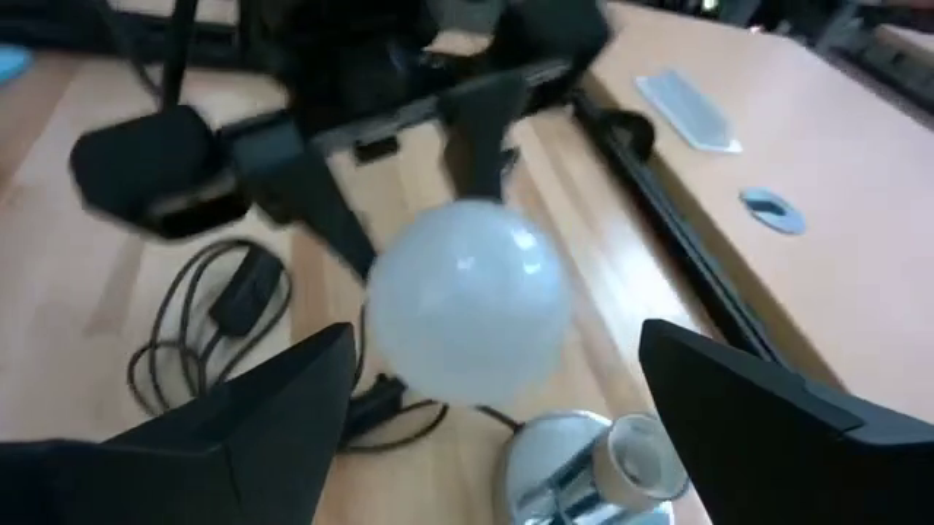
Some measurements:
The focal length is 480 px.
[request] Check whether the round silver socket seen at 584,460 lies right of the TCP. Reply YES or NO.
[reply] YES.
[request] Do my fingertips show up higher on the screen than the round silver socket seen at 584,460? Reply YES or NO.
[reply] YES.
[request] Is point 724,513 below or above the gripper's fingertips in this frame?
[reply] Below.
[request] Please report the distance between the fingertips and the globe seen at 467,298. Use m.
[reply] 0.021 metres.
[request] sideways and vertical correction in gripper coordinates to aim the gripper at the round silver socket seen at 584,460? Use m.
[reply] Right: 0.048 metres / down: 0.117 metres.
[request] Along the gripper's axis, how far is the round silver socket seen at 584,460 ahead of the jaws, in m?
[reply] 0.087 metres.
